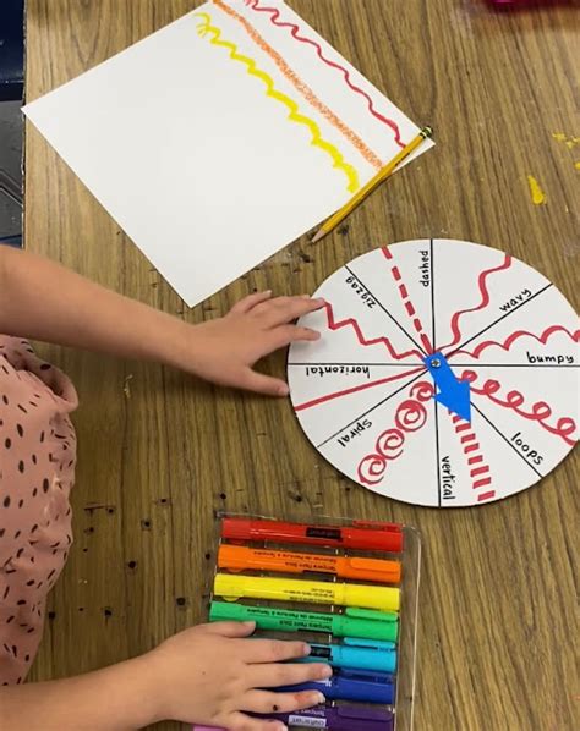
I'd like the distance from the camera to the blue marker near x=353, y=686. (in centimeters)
82.3 cm
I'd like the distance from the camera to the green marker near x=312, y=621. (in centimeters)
84.5 cm
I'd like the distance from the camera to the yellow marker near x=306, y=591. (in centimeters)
84.9 cm
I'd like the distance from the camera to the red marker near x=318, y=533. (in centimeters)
86.7 cm
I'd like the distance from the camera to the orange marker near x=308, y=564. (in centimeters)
85.9 cm
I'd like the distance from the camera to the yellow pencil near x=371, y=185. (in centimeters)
99.4 cm
